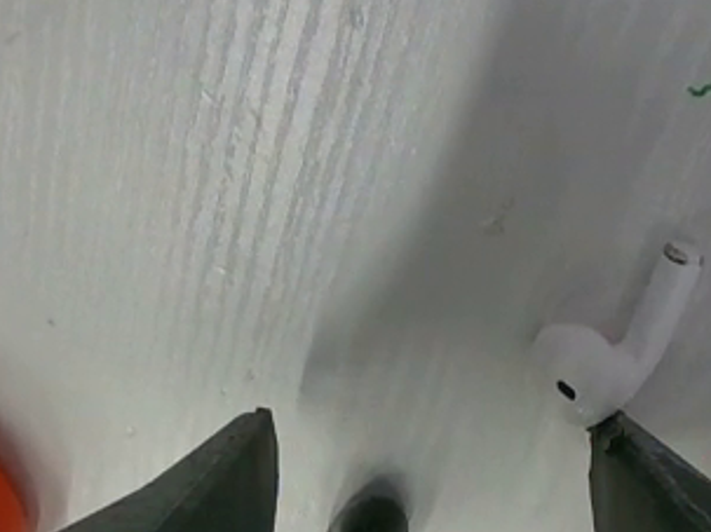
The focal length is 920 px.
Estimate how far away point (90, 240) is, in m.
0.15
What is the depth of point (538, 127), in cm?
13.2
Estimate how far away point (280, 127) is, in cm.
13.9
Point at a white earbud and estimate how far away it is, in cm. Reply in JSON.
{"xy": [597, 376], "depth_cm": 14.8}
